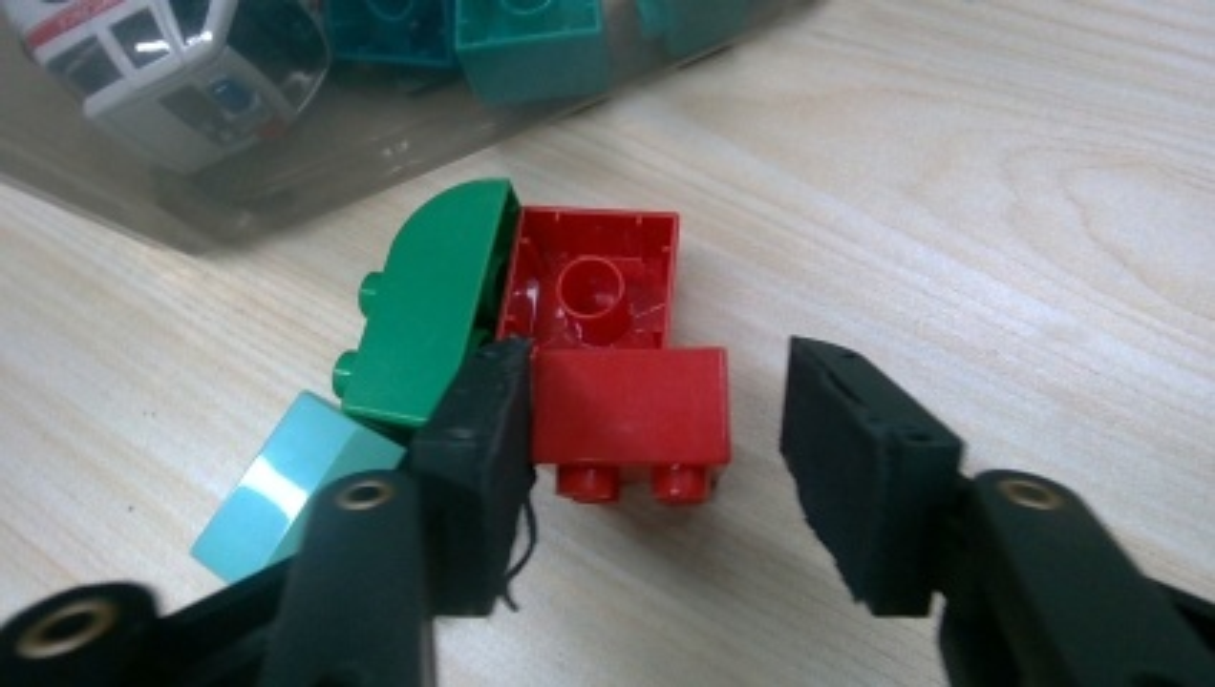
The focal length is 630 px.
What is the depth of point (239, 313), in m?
0.149
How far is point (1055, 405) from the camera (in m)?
0.122
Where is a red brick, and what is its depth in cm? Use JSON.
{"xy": [631, 405], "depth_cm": 8.7}
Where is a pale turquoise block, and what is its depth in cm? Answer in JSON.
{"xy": [293, 479], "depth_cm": 10.1}
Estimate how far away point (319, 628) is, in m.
0.048
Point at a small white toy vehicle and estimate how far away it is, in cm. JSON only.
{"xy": [159, 64], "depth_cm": 12.6}
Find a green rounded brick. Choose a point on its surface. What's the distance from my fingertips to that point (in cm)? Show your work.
Where the fingertips would meet: pixel (655, 379), depth ≈ 11.2 cm
Green rounded brick: pixel (431, 307), depth ≈ 10.9 cm
Ahead = object depth - fingertip depth = 10.9 - 11.2 = -0.3 cm
Right of the fingertips ≈ -4.0 cm
Down from the fingertips ≈ -1.3 cm
Distance = √(ahead² + right² + down²) = √((-0.3)² + (-4.0)² + (-1.3)²) = 4.2 cm
